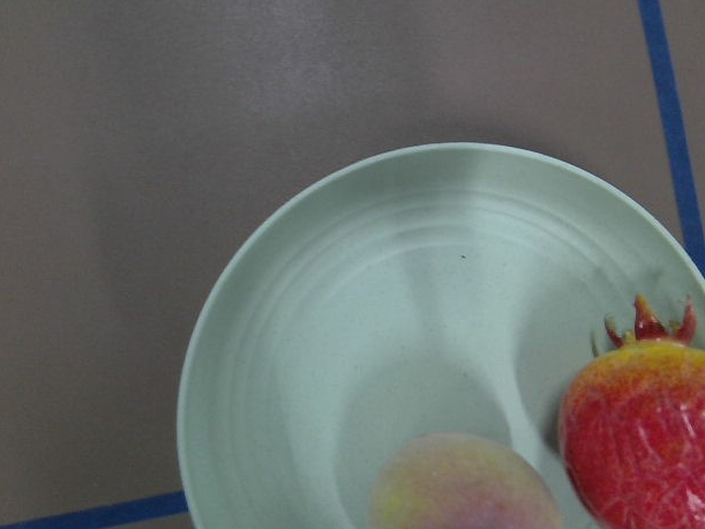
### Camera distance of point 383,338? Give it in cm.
23.3 cm

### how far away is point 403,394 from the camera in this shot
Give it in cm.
23.4 cm

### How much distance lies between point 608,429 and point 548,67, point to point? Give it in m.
0.156 m

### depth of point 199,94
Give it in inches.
9.1 in

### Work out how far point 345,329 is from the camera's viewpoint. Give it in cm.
23.2 cm

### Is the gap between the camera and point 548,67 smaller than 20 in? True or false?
true

